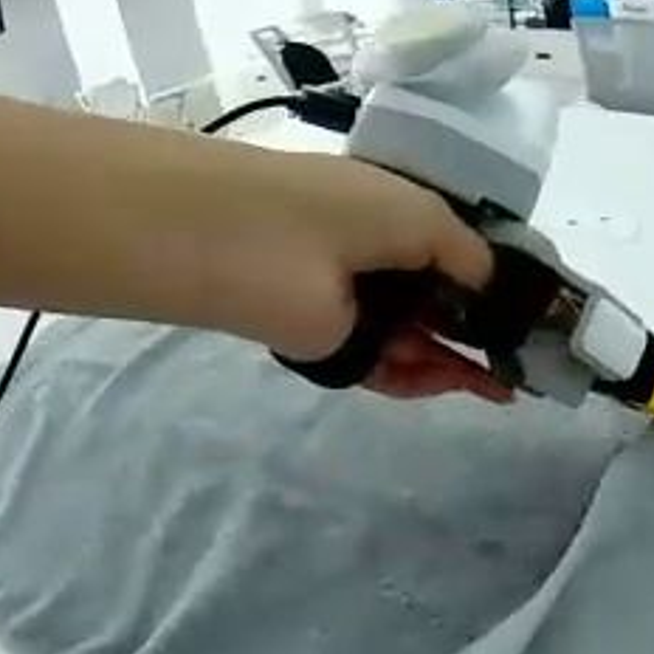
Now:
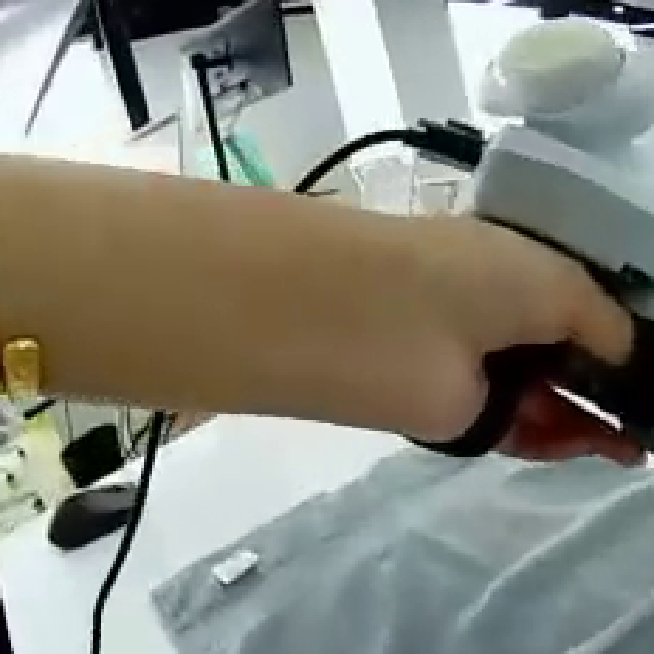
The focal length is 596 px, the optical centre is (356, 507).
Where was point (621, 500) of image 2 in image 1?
hidden
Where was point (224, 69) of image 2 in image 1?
out of view
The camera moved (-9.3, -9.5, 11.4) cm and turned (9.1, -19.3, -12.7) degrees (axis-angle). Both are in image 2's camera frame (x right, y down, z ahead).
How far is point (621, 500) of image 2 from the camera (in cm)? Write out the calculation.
In image 1: hidden, so can't triangulate
Depth: about 38.1 cm
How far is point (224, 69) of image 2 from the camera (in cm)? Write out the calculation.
In image 1: out of view, so can't triangulate
Depth: about 153.1 cm
